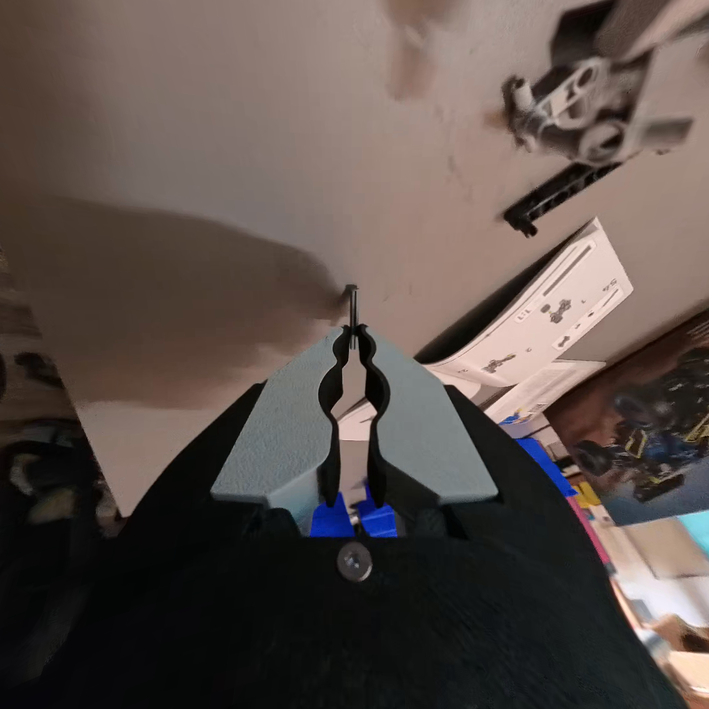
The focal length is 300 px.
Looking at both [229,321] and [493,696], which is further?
[229,321]

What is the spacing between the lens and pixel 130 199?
3.74 inches

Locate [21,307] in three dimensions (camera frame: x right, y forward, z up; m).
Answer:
(-1.004, 0.896, 0.141)

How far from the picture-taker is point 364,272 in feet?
0.465

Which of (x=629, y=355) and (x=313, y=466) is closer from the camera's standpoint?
(x=313, y=466)

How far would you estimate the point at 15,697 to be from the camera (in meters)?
0.464

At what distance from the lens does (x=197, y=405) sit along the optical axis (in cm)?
19.9

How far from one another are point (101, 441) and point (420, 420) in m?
0.235

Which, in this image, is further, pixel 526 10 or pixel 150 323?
pixel 150 323

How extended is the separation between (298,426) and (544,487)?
0.059 meters

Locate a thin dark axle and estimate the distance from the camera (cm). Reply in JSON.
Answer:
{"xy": [352, 307], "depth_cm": 14.5}

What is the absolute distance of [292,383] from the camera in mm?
95

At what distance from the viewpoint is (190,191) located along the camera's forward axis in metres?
0.097

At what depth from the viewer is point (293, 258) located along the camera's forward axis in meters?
0.127

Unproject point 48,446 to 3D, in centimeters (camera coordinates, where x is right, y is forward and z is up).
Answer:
(-86.9, 84.4, -26.0)

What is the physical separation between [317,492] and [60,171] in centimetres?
11.5

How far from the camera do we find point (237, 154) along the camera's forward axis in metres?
0.092
